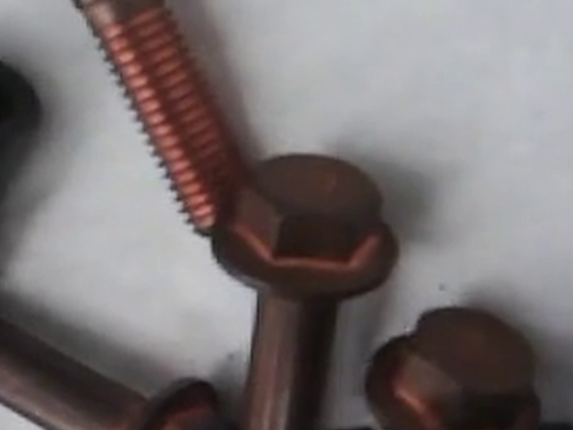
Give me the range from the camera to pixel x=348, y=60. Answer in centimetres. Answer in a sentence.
Seen from the camera, pixel x=348, y=60 lies at a depth of 11.2 cm.
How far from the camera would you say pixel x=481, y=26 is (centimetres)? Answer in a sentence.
In camera coordinates, pixel x=481, y=26 has a depth of 10.4 cm.
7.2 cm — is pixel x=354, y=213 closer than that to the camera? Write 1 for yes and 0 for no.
0
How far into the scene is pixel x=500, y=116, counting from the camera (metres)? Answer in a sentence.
From the viewpoint of this photo, pixel x=500, y=116 is 0.106 m away.
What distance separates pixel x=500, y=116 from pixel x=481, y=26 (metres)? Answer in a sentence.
The estimated distance from pixel x=481, y=26 to pixel x=500, y=116 is 0.010 m.
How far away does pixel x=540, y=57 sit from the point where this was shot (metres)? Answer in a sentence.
The estimated depth of pixel x=540, y=57 from the camera is 0.102 m.
